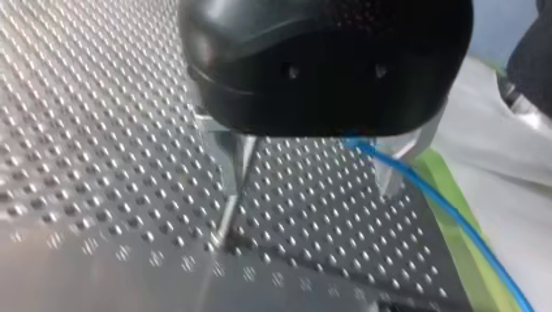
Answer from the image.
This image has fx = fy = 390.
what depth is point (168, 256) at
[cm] 25.4
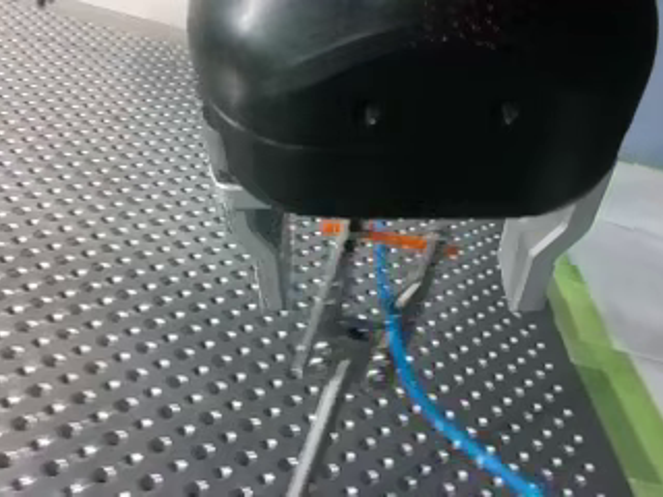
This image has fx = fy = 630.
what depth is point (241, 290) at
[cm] 39.7
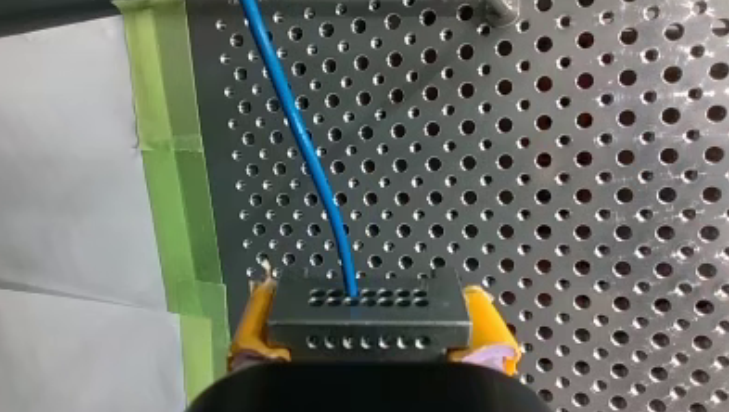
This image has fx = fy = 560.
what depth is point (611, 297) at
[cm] 30.8
